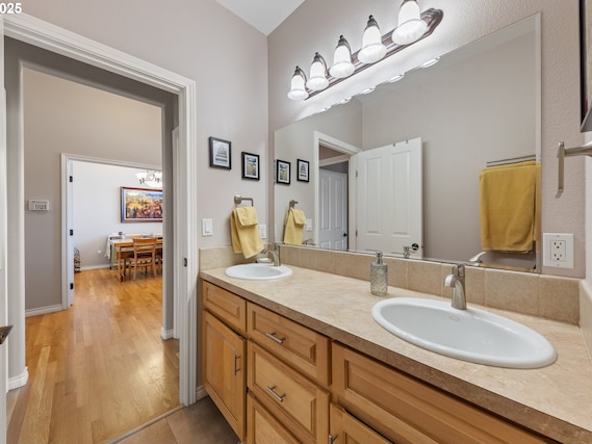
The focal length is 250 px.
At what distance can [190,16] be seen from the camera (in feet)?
5.55

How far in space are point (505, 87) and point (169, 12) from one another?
189cm

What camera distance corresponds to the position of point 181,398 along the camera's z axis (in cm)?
166

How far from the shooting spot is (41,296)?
3163 mm

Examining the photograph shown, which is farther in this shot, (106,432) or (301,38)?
(301,38)

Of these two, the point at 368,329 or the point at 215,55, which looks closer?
the point at 368,329

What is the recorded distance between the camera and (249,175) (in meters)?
1.97

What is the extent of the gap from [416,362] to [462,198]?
0.80 meters

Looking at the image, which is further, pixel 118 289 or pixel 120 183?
pixel 120 183

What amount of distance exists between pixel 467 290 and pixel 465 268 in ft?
0.28

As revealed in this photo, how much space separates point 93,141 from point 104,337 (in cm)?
272

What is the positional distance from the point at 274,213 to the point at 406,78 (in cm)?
128

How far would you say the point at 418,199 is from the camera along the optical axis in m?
1.22

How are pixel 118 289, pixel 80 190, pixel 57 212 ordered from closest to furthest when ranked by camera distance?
pixel 57 212
pixel 118 289
pixel 80 190

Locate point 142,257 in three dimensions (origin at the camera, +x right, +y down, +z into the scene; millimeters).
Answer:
(-2972, 687, 5047)

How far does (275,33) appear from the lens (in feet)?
6.69

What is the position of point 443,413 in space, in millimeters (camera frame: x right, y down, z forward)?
(326, 421, 540)

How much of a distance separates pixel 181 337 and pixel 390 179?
1.63 meters

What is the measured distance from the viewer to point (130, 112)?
3577mm

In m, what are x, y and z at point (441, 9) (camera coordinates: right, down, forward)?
(0.65, -0.94, 1.09)

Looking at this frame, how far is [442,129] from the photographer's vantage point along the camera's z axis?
1122 millimetres

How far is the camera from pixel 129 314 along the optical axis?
317 cm

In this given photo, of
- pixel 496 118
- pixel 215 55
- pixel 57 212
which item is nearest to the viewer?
pixel 496 118
